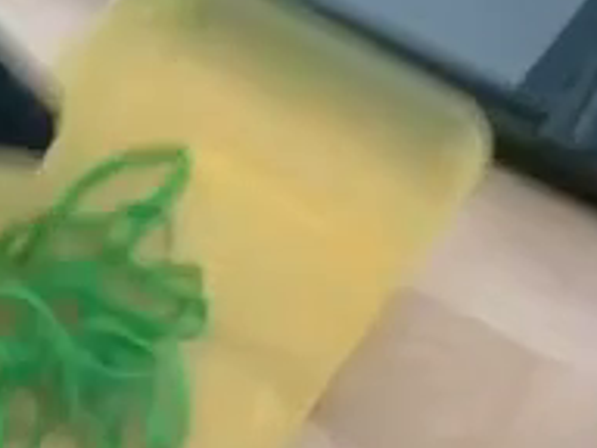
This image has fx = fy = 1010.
(1) Distance from camera: which is greater, pixel (502, 219) or pixel (32, 172)?
Solution: pixel (502, 219)
(2) How distant is pixel (502, 219) from pixel (586, 278)? Answer in centimetres. Number only.
Solution: 3.5
(3) does the camera sit more than 80cm from pixel (175, 275)
Solution: no
(4) When you look at this photo, can you tell me which of the two, pixel (69, 409) or pixel (586, 278), is positioned farther away from the camera that took it?
Solution: pixel (586, 278)
(5) what is distance of pixel (129, 10) to the camera
Answer in centimetres. Number only.
Solution: 34.4
(6) I want to know how far pixel (505, 194) is from the camera. Answer in centimetres. Number only.
Solution: 40.4
